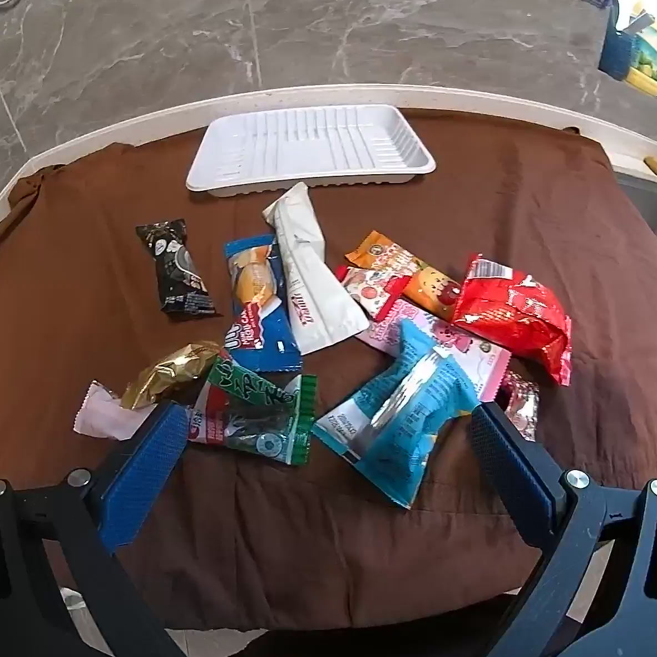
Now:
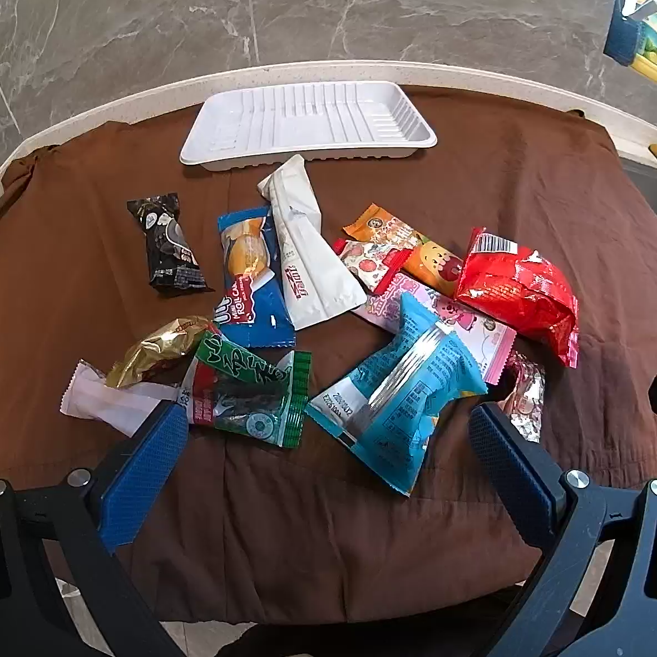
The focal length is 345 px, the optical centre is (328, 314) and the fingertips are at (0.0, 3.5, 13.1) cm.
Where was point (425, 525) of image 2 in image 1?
[425, 535]
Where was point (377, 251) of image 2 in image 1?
[378, 279]
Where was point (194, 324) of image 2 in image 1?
[206, 349]
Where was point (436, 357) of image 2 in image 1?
[434, 380]
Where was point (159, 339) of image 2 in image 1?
[173, 364]
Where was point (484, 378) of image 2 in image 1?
[480, 397]
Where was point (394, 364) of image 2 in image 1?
[395, 386]
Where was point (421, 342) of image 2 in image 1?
[420, 366]
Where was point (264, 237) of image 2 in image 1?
[270, 265]
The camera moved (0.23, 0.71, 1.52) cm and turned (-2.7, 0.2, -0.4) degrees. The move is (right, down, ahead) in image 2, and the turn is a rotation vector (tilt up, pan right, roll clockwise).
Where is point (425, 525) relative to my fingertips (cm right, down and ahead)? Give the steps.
In image 1: (425, 535)
Lens distortion: too large to triangulate
Depth by eye ≈ 17.8 cm
Right of the camera ≈ 6.0 cm
Down from the camera ≈ 13.1 cm
From the fingertips = (right, down, depth) - fingertips = (6.0, 13.1, 17.8) - (0.0, 3.5, 13.1) = (6.0, 9.6, 4.7) cm
Is that point where the fingertips would close? no
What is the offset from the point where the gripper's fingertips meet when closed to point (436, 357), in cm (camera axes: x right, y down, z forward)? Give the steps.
In image 1: (434, 380)
Lens distortion: small
With the camera's turn undone = (434, 380) rotated by (2.7, -0.2, 0.4) degrees = (431, 364)
Parallax in y = 364 - 357 = 7 px, too small to triangulate
Depth by eye ≈ 19.8 cm
Right of the camera ≈ 6.4 cm
Down from the camera ≈ 2.6 cm
From the fingertips = (right, down, depth) - fingertips = (6.4, 2.6, 19.8) - (0.0, 3.5, 13.1) = (6.4, -0.9, 6.7) cm
Is that point where the fingertips would close? no
